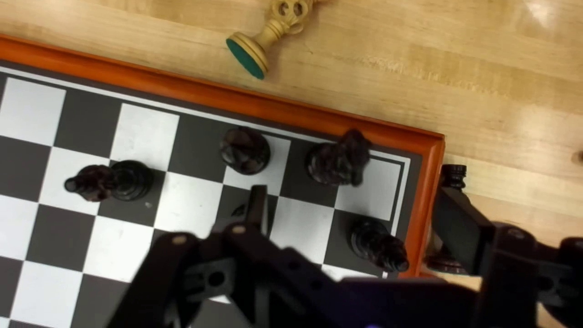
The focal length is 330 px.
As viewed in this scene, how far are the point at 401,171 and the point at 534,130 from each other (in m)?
0.12

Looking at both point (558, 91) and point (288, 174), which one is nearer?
point (288, 174)

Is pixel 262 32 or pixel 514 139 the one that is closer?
pixel 262 32

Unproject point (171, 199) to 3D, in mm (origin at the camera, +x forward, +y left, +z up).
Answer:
(229, 83, -24)

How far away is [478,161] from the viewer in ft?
0.84

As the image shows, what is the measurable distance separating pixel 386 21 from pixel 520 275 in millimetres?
218

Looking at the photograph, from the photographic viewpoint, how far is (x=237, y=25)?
0.825 feet

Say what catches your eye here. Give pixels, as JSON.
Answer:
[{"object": "dark Knight", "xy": [338, 160]}]

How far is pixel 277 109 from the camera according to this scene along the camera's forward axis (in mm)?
235

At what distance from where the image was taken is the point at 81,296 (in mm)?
227

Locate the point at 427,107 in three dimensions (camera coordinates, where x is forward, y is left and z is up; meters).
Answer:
(0.256, -0.103, 0.044)

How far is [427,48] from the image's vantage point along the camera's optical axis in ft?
0.84

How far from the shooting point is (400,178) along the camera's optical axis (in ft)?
0.77

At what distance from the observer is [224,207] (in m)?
0.23

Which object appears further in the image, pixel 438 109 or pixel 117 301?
pixel 438 109

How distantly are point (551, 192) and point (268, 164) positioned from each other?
22.0 cm

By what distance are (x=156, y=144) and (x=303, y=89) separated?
4.43 inches

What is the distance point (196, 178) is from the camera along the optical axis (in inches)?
9.05
